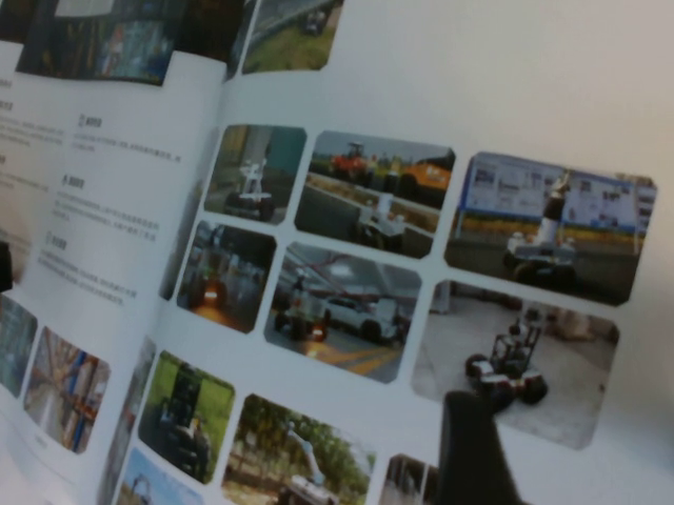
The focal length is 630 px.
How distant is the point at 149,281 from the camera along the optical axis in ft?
0.81

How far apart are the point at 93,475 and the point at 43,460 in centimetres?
3.3

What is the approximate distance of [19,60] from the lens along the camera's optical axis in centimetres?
31.2

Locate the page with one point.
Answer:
[484,85]

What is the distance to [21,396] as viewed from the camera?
0.28 m

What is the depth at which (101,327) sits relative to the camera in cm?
25.7

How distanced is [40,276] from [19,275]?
0.02m

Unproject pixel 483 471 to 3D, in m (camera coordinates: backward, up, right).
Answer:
(-0.086, -0.028, 0.021)

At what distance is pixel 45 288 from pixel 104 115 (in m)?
0.08

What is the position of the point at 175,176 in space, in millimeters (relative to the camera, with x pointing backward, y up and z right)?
(-252, 34, -61)

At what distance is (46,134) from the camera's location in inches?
11.62

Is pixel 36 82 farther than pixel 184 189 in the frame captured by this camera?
Yes

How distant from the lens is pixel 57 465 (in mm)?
262

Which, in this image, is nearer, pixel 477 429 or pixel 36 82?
pixel 477 429

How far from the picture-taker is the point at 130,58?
27.3 cm

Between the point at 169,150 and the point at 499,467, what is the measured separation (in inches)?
7.99

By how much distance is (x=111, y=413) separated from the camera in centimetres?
24.6

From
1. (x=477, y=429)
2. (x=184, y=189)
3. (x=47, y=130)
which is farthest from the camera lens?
(x=47, y=130)
